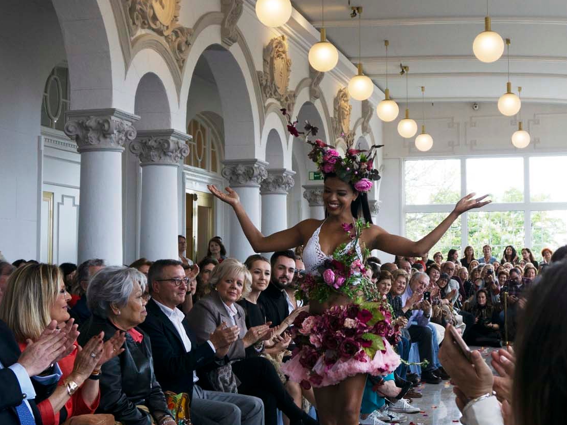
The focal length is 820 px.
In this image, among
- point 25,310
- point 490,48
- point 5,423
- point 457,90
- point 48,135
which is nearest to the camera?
point 5,423

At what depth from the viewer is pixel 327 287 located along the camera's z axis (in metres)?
4.58

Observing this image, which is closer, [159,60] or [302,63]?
[159,60]

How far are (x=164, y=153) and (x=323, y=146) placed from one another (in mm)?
4650

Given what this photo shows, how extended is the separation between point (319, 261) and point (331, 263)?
112 millimetres

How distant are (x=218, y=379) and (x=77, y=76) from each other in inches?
160

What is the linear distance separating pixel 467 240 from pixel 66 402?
750 inches

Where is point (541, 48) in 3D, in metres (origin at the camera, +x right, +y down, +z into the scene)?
(4.83, -3.07, 15.41)

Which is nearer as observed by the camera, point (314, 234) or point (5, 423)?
point (5, 423)

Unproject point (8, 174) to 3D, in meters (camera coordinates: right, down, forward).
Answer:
(-3.34, -0.46, 9.94)

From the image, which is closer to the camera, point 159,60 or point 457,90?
point 159,60

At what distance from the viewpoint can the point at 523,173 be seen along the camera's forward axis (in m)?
21.3

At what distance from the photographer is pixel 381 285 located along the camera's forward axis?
8542 mm

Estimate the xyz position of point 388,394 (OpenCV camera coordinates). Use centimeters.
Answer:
(90, 157, 703)

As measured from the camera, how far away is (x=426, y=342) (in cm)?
990

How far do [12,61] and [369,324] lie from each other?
7.14 metres

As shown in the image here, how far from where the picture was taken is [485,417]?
5.83 ft

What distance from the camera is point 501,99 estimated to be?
11.9 metres

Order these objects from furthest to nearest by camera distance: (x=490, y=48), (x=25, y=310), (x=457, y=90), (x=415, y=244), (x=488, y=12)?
(x=457, y=90)
(x=488, y=12)
(x=490, y=48)
(x=415, y=244)
(x=25, y=310)

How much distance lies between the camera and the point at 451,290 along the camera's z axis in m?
12.4

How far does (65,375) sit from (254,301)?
2.67m

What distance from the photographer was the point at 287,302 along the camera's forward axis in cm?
686

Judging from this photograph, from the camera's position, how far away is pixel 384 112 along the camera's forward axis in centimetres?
1240
